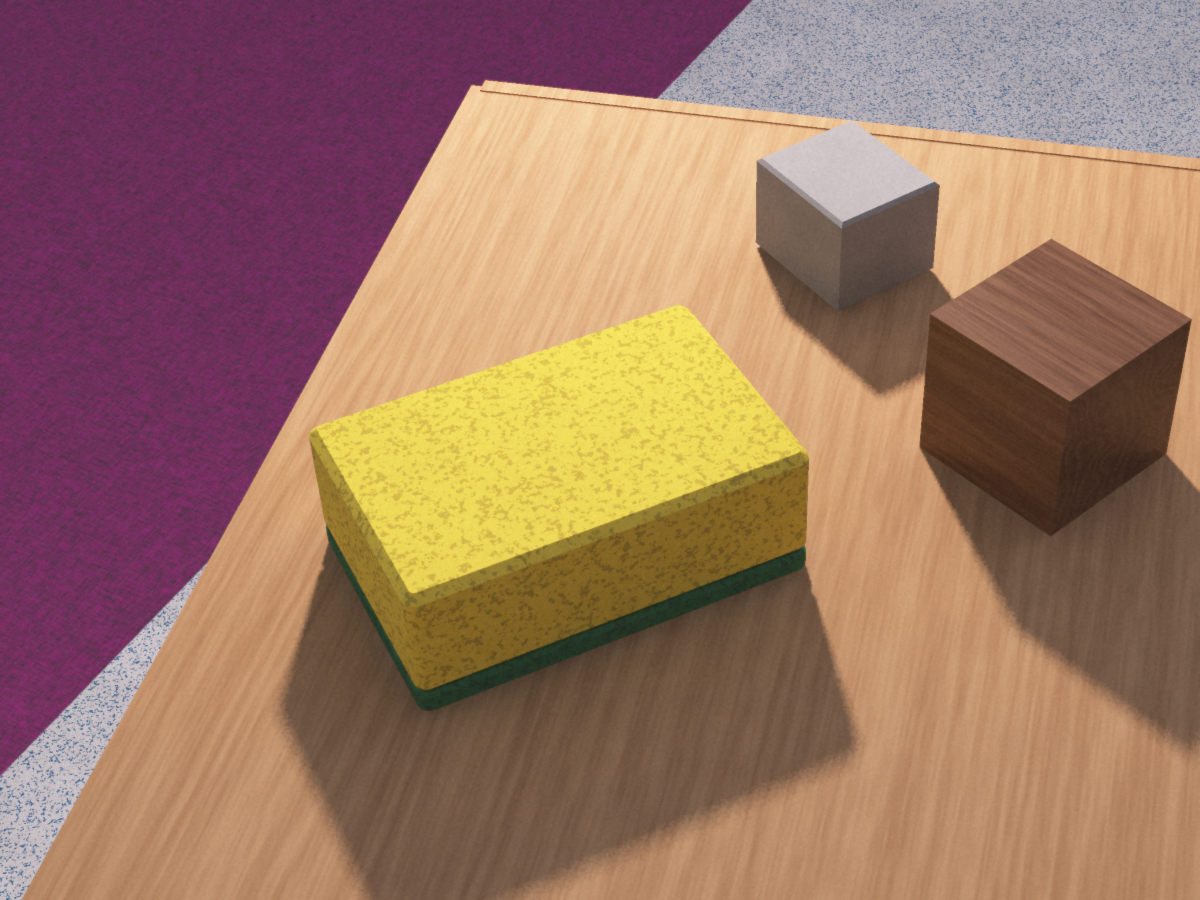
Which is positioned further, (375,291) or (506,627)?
(375,291)

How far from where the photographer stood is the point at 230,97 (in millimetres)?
2871

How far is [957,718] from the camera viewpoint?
444mm

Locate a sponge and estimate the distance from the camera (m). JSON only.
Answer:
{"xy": [560, 503], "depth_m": 0.446}

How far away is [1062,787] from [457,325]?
20.5 centimetres

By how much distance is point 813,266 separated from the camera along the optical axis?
0.546 m

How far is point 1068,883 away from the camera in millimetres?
412

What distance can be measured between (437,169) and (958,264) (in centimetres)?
15.2

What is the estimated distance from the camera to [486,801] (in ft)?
1.421

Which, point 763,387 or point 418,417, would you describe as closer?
point 418,417

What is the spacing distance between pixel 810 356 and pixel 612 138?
4.43 inches

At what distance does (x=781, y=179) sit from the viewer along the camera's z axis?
0.542 m

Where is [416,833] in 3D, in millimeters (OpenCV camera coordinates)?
(-37, 78, 428)

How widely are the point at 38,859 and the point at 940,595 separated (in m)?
0.711

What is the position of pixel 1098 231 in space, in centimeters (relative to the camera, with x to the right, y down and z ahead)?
(13.5, -5.9, 56.6)

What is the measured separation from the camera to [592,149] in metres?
0.605

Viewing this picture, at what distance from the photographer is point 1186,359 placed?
1.725 feet
